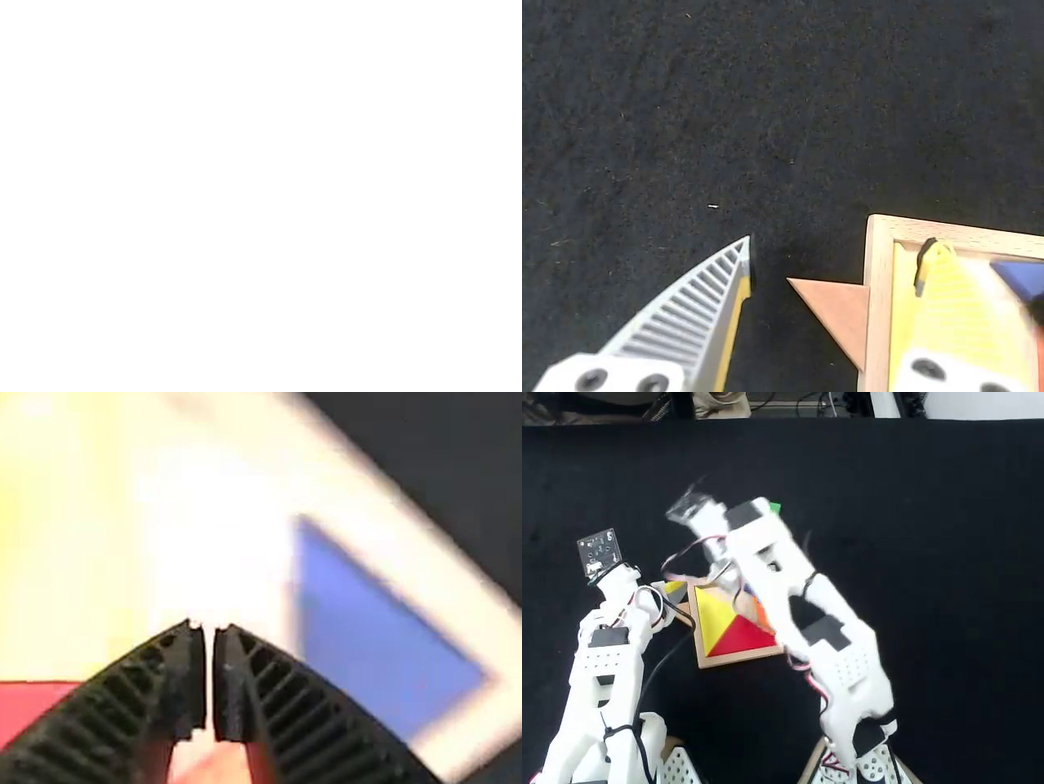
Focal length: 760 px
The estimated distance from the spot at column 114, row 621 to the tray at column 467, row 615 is 0.071 m.
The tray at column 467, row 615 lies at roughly 0.152 m from the camera.
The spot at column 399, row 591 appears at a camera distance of 0.150 m.
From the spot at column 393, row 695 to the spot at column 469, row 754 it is 0.024 m.
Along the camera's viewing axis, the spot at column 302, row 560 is 0.147 m out.
